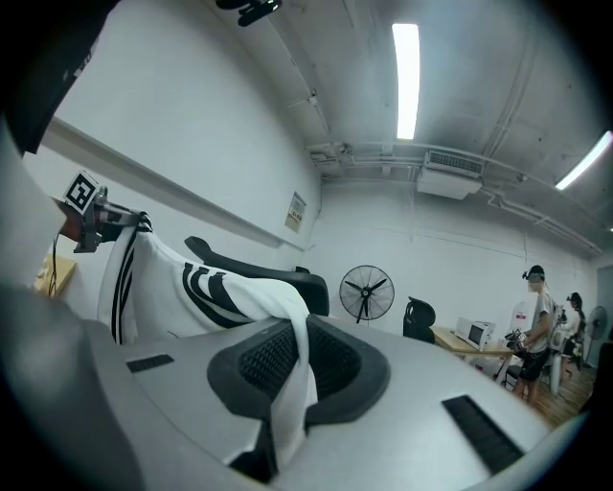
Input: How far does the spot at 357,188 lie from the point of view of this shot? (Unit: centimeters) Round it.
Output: 273
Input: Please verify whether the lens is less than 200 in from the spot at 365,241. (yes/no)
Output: yes
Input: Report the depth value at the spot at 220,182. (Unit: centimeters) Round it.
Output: 112
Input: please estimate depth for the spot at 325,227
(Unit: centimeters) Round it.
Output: 281
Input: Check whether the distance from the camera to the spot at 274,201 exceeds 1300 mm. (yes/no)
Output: yes
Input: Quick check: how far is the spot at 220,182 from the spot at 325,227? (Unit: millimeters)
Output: 2044
